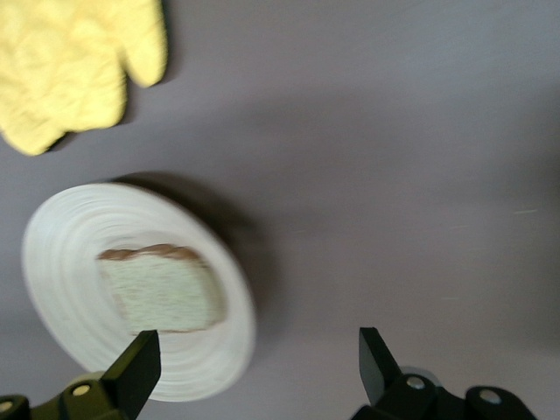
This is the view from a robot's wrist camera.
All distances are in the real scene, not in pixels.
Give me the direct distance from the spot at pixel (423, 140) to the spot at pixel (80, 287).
43.0cm
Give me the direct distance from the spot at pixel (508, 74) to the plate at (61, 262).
50.1cm
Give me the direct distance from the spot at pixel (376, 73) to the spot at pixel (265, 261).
22.5cm
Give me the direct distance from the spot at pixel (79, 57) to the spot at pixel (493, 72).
38.0cm
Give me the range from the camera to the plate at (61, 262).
40.7cm
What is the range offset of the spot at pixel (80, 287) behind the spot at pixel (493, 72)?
15.1cm
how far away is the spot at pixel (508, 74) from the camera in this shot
27.0cm
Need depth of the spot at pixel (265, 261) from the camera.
38.8cm
